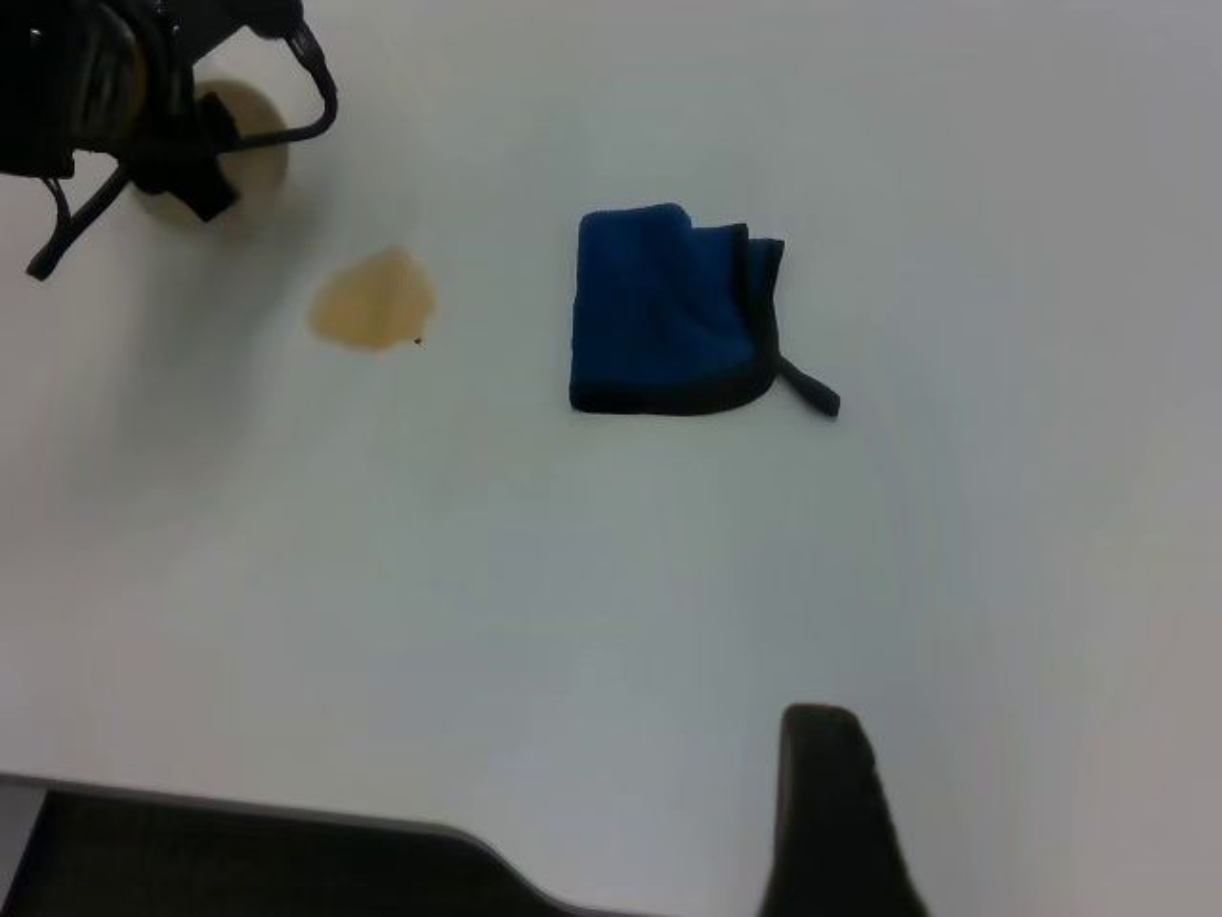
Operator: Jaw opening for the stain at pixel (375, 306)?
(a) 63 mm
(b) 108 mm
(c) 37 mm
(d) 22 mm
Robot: a
